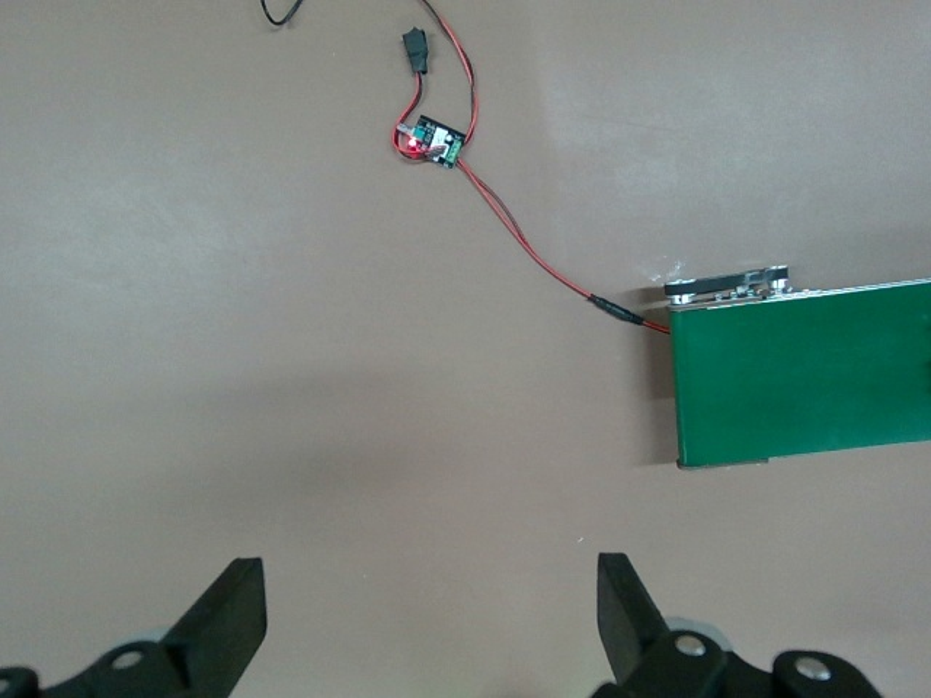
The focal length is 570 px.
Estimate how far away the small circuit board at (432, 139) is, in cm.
55.9
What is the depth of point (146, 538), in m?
0.645
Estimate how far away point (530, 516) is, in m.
0.621
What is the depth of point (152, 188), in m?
0.575
